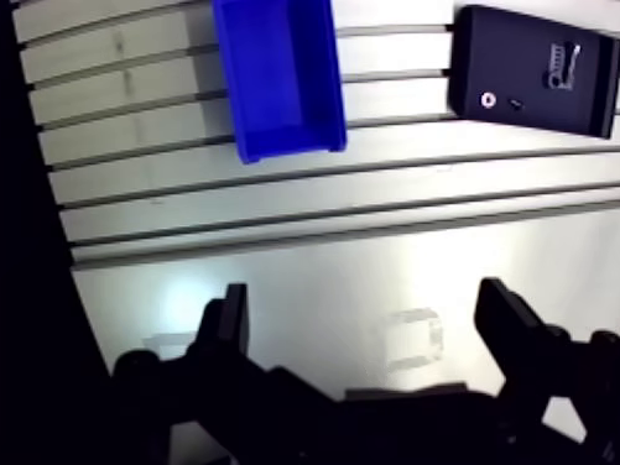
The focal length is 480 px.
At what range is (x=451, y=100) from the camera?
49.1 centimetres

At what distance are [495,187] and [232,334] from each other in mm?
484

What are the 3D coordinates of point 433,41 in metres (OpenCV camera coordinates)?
(0.134, -0.204, 0.468)

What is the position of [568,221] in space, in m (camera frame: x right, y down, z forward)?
(0.341, -0.014, 0.558)

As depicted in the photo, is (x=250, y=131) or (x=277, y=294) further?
(x=277, y=294)

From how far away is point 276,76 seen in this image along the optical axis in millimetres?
471

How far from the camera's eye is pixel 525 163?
0.531 metres

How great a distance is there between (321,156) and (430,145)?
4.86 inches

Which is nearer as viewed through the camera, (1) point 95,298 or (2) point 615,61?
(2) point 615,61

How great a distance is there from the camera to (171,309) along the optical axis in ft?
1.852

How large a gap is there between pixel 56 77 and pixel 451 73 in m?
0.436

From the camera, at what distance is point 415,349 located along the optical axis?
0.617 m

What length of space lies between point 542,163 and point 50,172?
0.595 m

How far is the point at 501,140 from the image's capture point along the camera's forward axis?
0.518 metres

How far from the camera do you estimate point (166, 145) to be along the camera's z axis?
0.500m

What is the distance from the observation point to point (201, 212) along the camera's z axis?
528 mm

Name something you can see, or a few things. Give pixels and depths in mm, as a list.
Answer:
- blue bin (276, 71): 469 mm
- black tray (536, 69): 479 mm
